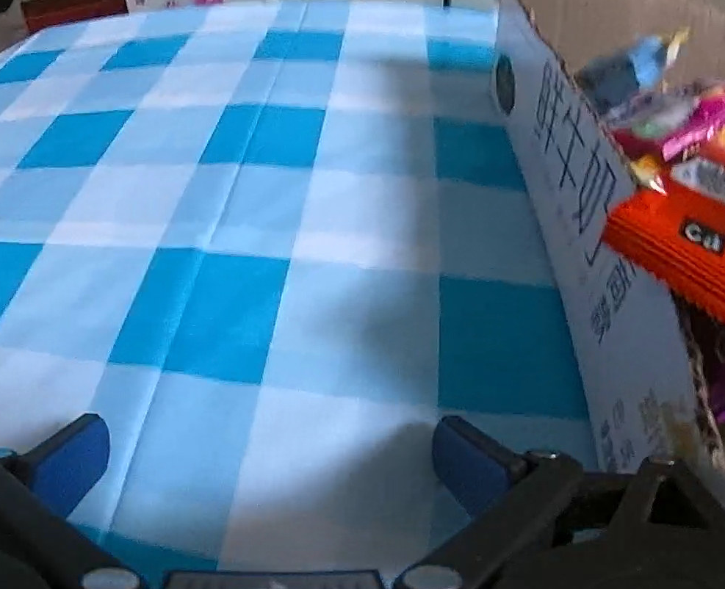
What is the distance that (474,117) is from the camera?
27.8cm

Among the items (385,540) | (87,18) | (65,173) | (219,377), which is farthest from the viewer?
(87,18)

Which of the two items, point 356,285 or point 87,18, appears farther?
point 87,18

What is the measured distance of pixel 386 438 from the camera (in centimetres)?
16.0

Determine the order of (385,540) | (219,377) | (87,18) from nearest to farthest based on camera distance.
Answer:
(385,540) → (219,377) → (87,18)

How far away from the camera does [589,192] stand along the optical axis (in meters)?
0.164

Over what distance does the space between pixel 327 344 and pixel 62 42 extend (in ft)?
1.185

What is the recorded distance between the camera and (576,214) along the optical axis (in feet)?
0.579

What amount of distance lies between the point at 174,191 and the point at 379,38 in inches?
7.68

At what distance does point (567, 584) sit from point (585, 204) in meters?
0.139

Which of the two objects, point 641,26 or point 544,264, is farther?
point 641,26

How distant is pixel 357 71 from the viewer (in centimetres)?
30.6

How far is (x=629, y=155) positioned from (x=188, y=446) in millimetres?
172

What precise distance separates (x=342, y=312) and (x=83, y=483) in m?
0.106

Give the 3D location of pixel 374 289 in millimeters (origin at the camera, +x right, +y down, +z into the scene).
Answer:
(5, -2, 197)

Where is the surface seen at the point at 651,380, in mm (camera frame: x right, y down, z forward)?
(73, 21, 122)

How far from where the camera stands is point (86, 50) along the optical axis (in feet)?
1.134

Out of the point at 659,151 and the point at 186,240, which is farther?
the point at 186,240

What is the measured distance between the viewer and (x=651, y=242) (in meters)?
0.110

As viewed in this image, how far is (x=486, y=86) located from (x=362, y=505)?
0.252 meters

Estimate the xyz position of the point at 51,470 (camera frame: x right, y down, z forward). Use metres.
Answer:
(-0.060, 0.036, 0.092)

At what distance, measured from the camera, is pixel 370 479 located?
151 mm

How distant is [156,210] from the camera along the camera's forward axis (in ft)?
0.728
